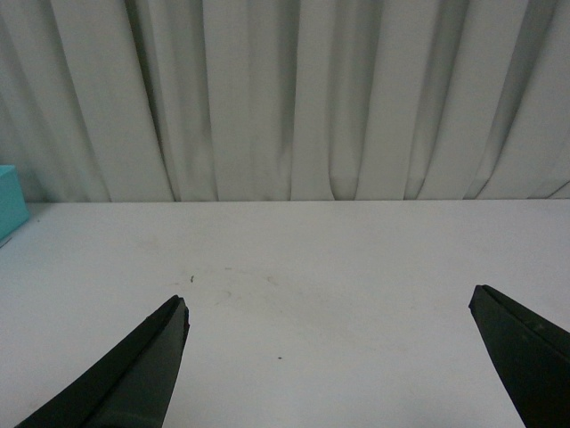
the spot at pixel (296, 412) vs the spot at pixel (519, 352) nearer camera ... the spot at pixel (519, 352)
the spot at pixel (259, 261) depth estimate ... 54.1 centimeters
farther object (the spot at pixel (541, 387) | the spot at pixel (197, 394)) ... the spot at pixel (197, 394)
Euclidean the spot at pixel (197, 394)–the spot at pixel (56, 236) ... 43.0 centimeters
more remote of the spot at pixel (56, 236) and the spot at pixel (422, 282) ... the spot at pixel (56, 236)
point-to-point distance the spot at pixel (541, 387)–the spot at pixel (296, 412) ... 30.2 centimeters
